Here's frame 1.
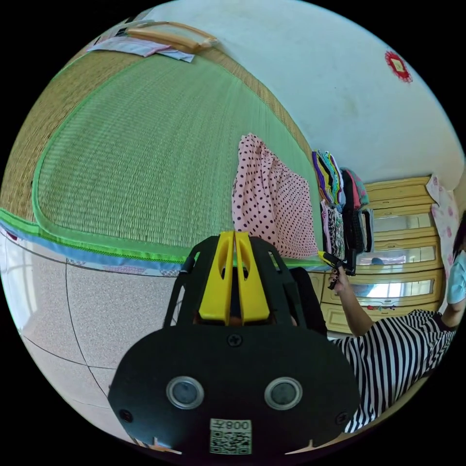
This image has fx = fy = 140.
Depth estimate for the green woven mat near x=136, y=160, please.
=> Judging by eye, the green woven mat near x=136, y=160 is 19.5 centimetres from the camera.
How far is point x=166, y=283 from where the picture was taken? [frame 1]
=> The range from the camera to point x=166, y=283 is 86.0 centimetres.
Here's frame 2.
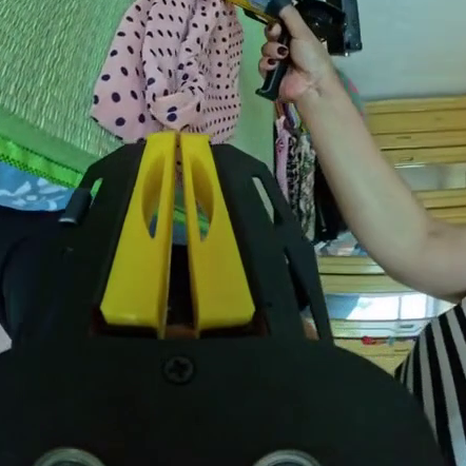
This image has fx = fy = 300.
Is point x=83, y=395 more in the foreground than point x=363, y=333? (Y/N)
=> Y
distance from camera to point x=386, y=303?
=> Along the camera's viewing axis, point x=386, y=303 is 204.4 centimetres out.
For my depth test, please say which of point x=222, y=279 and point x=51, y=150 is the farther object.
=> In this photo, of point x=222, y=279 and point x=51, y=150, the more distant one is point x=51, y=150.
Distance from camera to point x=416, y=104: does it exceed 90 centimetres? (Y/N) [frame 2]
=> Y
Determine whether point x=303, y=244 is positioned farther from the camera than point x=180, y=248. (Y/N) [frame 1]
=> Y
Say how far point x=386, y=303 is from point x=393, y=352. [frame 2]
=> A straight line from point x=386, y=303 to point x=393, y=352 would be 35.7 centimetres long.
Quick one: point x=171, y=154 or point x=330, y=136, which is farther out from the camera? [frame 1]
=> Of point x=330, y=136 and point x=171, y=154, the one sitting further away is point x=330, y=136.
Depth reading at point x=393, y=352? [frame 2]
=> Relative to the camera, point x=393, y=352 sits at a depth of 194.9 centimetres.
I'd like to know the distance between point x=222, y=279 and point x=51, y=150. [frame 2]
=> The estimated distance from point x=51, y=150 to point x=222, y=279 is 18.0 centimetres.
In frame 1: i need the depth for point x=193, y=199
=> The camera sees point x=193, y=199 at a depth of 28.0 centimetres.
